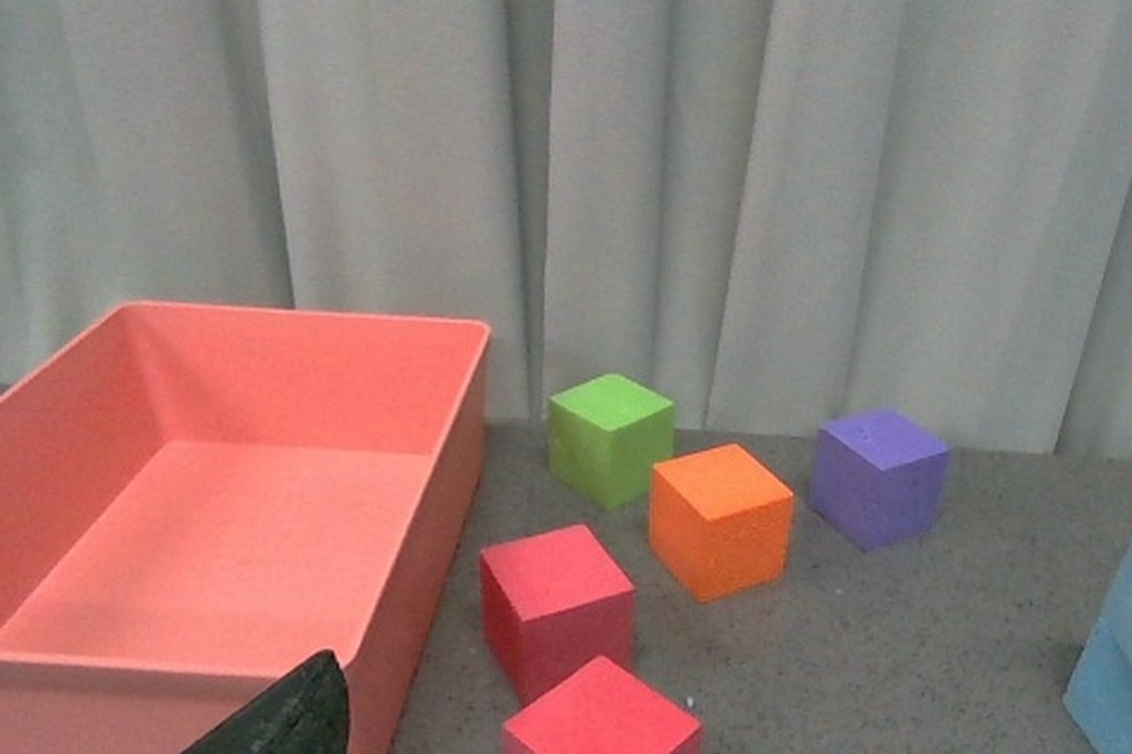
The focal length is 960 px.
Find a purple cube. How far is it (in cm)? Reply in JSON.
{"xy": [877, 471], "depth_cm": 57.4}
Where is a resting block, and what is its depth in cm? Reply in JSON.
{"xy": [724, 511], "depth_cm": 52.6}
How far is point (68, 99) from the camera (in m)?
0.632
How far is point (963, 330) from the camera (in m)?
0.675
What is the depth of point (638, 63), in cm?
57.8
